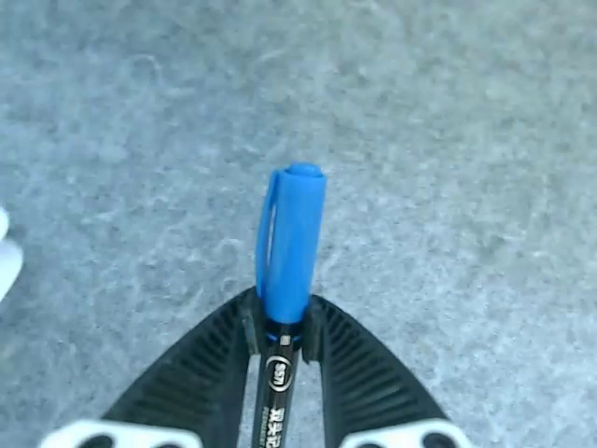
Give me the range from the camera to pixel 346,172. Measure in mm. About 167 mm.
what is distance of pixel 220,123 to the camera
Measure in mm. Estimated at 166 mm.
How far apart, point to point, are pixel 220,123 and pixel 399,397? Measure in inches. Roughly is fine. My estimate is 5 in.
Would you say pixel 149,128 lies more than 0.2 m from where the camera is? No
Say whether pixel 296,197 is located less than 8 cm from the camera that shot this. No
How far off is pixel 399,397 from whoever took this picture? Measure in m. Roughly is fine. I'd say 0.09 m.
